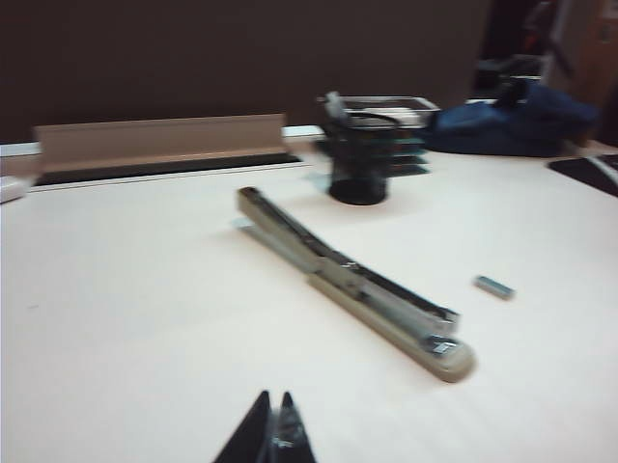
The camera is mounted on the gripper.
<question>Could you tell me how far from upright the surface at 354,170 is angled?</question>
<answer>approximately 4°</answer>
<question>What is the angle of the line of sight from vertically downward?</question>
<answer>approximately 61°</answer>
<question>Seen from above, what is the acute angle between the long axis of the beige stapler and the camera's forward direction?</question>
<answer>approximately 42°</answer>
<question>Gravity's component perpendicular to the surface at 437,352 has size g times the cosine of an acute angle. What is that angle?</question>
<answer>approximately 4°</answer>
